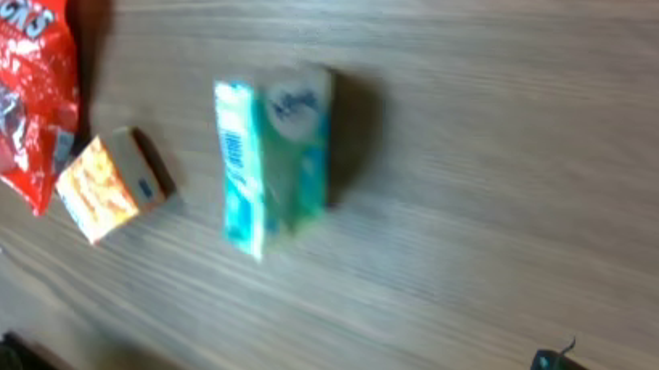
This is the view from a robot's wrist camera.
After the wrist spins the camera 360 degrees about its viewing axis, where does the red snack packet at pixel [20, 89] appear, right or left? left
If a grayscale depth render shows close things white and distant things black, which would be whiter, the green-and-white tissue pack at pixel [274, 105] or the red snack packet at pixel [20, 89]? the green-and-white tissue pack
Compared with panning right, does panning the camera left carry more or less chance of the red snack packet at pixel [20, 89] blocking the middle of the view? more
